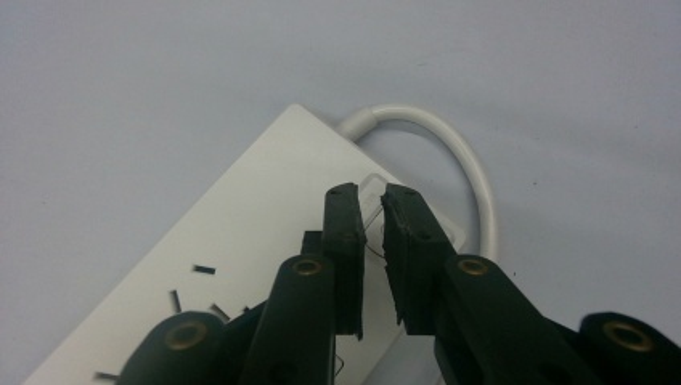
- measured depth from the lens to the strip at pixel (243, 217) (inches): 4.9
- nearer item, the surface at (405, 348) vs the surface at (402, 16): surface at (405, 348)
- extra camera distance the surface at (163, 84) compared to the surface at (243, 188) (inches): 1.5
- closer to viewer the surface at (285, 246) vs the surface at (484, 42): surface at (285, 246)
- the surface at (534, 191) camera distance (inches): 6.0
